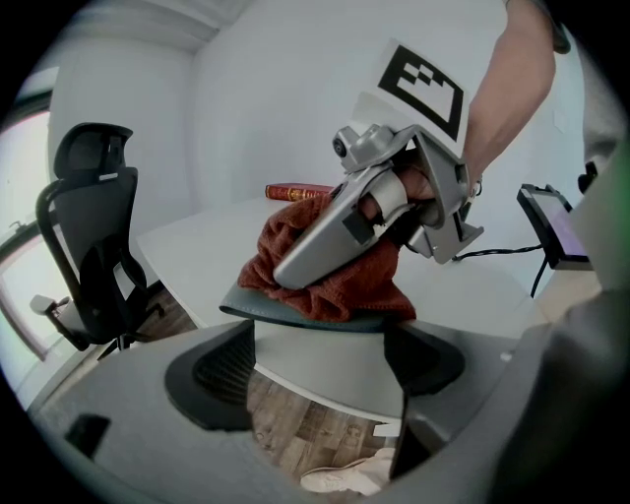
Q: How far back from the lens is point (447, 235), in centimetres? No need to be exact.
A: It's 11 cm away.
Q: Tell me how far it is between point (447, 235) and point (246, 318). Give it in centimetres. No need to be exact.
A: I'd say 20 cm.
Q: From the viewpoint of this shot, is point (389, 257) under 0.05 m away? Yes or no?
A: No.
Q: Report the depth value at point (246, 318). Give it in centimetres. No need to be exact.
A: It's about 12 cm away.
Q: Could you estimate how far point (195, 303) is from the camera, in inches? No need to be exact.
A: Roughly 5 in from the viewpoint.
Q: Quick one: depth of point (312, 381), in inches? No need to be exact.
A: Estimated at 3 in.
